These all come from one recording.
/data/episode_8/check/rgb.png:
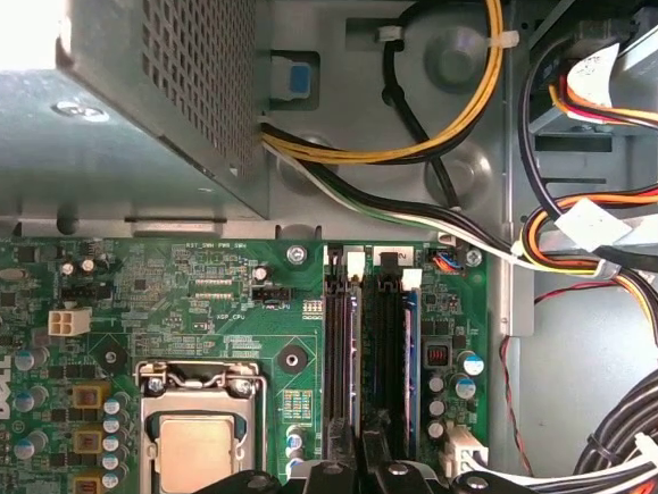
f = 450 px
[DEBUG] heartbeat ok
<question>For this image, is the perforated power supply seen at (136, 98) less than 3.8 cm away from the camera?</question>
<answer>No</answer>
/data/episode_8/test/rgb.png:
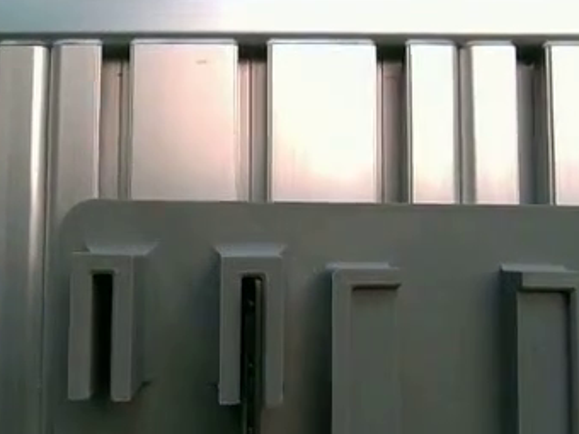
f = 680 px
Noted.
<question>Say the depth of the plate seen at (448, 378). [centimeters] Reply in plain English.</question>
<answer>The plate seen at (448, 378) sits about 19.0 cm away.</answer>
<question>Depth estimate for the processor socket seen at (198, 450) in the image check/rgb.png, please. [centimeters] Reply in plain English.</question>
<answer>The processor socket seen at (198, 450) in the image check/rgb.png sits about 17.6 cm away.</answer>
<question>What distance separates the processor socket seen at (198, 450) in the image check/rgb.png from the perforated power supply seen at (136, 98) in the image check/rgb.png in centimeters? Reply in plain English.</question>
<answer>Around 15.5 cm.</answer>
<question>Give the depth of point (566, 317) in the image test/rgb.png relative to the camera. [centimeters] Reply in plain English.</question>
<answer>Close to 18.5 cm.</answer>
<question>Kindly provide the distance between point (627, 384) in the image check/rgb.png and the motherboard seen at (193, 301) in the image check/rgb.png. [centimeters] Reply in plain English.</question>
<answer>About 19.4 cm, straight-line.</answer>
